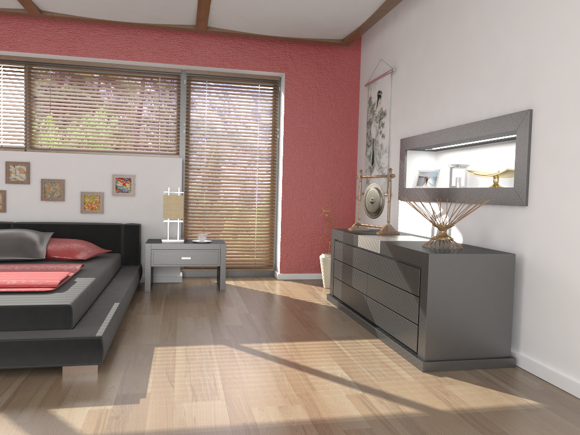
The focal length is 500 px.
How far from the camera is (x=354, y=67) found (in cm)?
522

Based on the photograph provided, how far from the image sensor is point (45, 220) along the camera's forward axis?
15.0ft

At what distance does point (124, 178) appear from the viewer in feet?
15.4

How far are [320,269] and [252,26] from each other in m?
2.47

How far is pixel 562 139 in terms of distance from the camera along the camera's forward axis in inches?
95.8

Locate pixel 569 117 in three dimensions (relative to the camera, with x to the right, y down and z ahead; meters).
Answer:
(1.33, -0.48, 2.39)

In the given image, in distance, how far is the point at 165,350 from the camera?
2790 mm

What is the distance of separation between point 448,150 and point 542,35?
1.44m

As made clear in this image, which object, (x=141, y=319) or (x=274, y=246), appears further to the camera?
(x=274, y=246)

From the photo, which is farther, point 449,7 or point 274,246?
point 274,246

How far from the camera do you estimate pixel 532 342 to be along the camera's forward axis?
2.62 meters

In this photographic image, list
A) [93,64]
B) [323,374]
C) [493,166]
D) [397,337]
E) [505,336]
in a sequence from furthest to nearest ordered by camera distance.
[93,64] > [493,166] > [397,337] > [505,336] > [323,374]

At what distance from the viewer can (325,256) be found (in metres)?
4.70

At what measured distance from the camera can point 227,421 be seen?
1960mm

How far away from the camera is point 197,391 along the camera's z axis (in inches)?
88.1

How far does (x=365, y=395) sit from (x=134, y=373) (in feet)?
3.63

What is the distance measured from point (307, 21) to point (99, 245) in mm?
2665

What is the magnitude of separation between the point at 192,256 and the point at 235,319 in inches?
44.0

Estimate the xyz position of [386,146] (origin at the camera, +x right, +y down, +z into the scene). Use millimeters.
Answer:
(862, -629, 4484)

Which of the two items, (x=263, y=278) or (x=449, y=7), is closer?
(x=449, y=7)

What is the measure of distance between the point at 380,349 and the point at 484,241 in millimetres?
909

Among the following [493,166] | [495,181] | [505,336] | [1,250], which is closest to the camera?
[505,336]

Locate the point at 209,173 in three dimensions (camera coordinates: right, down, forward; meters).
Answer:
(-0.83, -0.46, 5.21)
